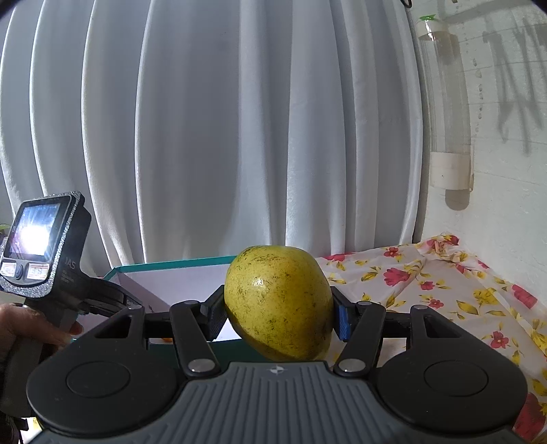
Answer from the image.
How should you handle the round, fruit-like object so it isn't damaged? I should hold it with a gentle, even grip and set it down softly so it doesn't bruise.
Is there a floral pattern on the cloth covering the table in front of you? Yes, the cloth has a floral pattern.
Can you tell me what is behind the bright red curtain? The curtain I can see is grey rather than bright red, and I can't see what is behind it.
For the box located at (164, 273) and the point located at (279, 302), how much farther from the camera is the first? 299 millimetres.
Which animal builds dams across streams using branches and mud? Beavers build dams across streams using branches and mud.
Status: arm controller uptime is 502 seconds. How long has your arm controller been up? My arm controller has been up for 502 seconds.
